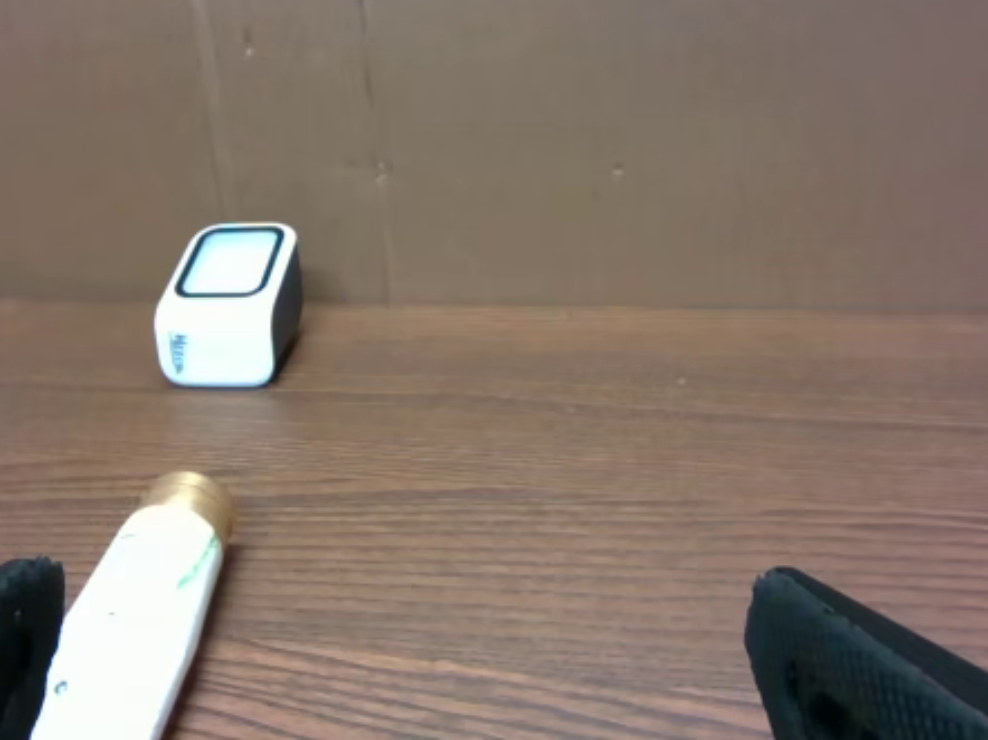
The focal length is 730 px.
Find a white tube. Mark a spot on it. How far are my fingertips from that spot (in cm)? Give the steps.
Where the fingertips would meet: at (403, 600), depth: about 9.5 cm
White tube: at (130, 631), depth: about 29.0 cm
Forward = object depth - fingertip depth = 29.0 - 9.5 = 19.5 cm
Right of the fingertips: about -11.0 cm
Down from the fingertips: about 8.5 cm
Straight-line distance = sqrt(forward^2 + right^2 + down^2) = sqrt(19.5^2 + (-11.0)^2 + 8.5^2) = 23.9 cm
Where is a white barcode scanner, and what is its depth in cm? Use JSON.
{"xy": [229, 305], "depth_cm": 52.3}
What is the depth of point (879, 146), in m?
0.529
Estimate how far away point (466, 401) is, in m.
0.502
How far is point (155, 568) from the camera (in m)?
0.316
